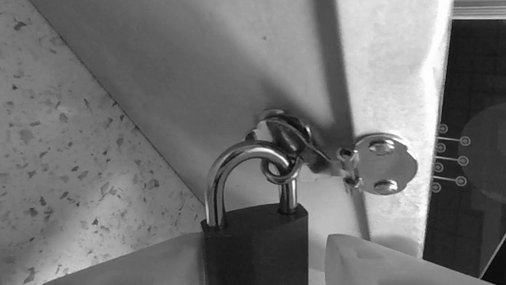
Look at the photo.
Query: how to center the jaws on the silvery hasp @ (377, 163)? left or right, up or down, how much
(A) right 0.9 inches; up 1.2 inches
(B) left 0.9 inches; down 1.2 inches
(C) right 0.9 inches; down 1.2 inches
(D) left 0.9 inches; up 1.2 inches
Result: A
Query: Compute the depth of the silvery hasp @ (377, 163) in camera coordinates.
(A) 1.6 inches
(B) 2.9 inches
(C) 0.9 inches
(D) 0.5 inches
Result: B
